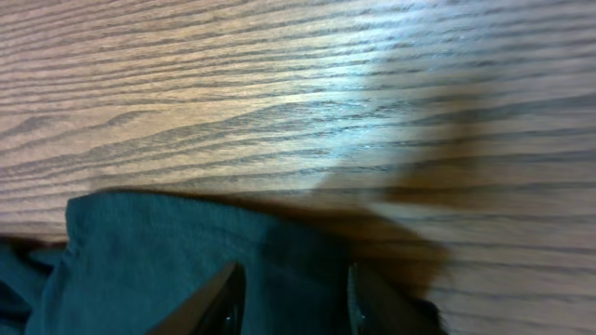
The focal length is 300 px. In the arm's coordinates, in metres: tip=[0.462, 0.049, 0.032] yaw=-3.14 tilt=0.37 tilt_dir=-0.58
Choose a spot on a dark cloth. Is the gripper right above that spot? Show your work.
Dark cloth: pixel (154, 242)
Going straight down, the gripper lands at: (320, 232)
Error right in the image ≈ -0.087 m
Error up in the image ≈ -0.019 m
Image right, in the arm's axes = (cos(yaw), sin(yaw)) = (cos(-3.14), sin(-3.14)) = (-1.000, -0.002)
Image up, in the arm's axes = (-sin(yaw), cos(yaw)) = (0.002, -1.000)
Move = error right × image right + error up × image up = -0.087 × (-1.000, -0.002) + (-0.019) × (0.002, -1.000) = (0.087, 0.019) m
Goal = tip + move = (0.462, 0.049) + (0.087, 0.019) = (0.549, 0.068) m
Distance to move = √(0.087² + 0.019²) = 0.089 m
Lined up (within 0.02 m)? 0.089 ≥ 0.02, so no
